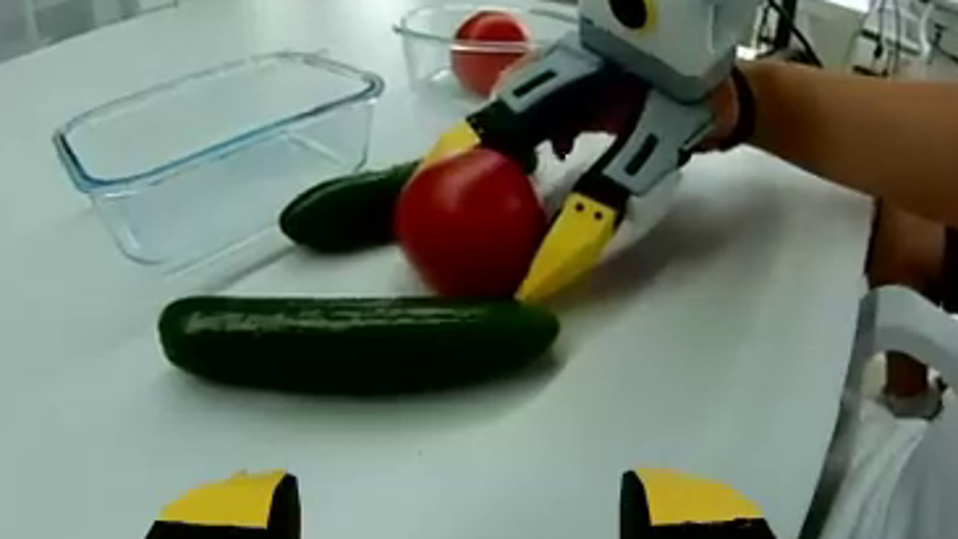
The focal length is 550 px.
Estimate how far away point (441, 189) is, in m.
0.227
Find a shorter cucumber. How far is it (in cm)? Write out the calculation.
Position in the image: (349, 208)
Edge pixels: (346, 177), (362, 249)
Span in the image = √((362 - 346)² + (249 - 177)²) = 74 px
Physical span ≈ 3.9 cm
Distance = focal length × physical span / span in the image = 550 × 3.9 / 74 = 29.0 cm
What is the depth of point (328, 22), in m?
0.760
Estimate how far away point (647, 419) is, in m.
0.190
